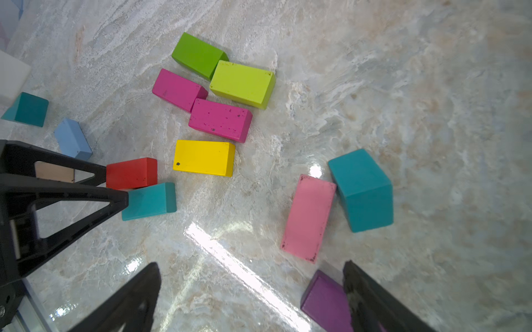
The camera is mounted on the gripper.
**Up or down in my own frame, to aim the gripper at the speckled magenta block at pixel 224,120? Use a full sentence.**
In the gripper's own frame, pointing straight at the speckled magenta block at pixel 224,120 requires the gripper to move up.

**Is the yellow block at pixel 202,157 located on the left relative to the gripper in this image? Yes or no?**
yes

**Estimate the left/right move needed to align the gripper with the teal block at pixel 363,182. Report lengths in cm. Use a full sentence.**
Centering the tool tip on the teal block at pixel 363,182 calls for a sideways translation of 7.6 centimetres right.

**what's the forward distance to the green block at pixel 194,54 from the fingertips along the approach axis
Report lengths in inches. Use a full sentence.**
Measured along the approach axis, the fingertips are short of the green block at pixel 194,54 by 6.5 inches.

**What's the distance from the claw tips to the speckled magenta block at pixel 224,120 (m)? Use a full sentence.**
Distance from the claw tips to the speckled magenta block at pixel 224,120 is estimated at 0.128 metres.

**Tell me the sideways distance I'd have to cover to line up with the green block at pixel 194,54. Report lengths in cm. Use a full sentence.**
Relative to the jaws, the side-to-side position of the green block at pixel 194,54 is 6.6 centimetres left.

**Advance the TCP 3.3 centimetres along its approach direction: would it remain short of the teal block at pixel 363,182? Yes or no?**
yes

